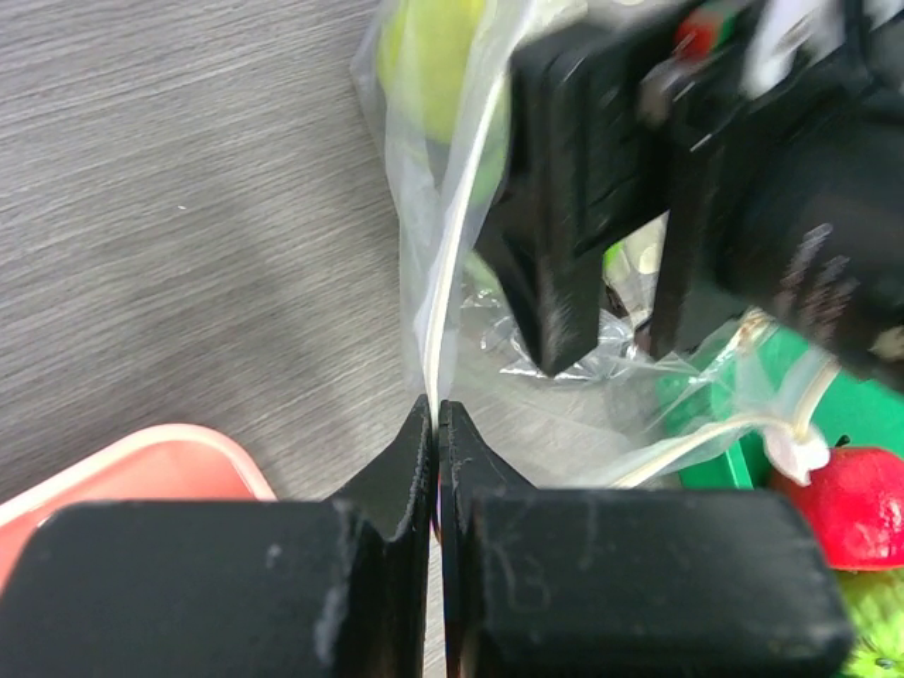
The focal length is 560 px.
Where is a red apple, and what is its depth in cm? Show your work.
Position in the image: (852, 500)
Edge pixels: (837, 448), (837, 568)
Size in pixels = 568 - 448 = 120 px
Physical size ≈ 6.8 cm
Depth = focal length × physical size / size in pixels = 560 × 6.8 / 120 = 31.7 cm
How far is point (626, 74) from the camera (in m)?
0.109
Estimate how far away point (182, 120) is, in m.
0.258
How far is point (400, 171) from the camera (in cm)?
28.5
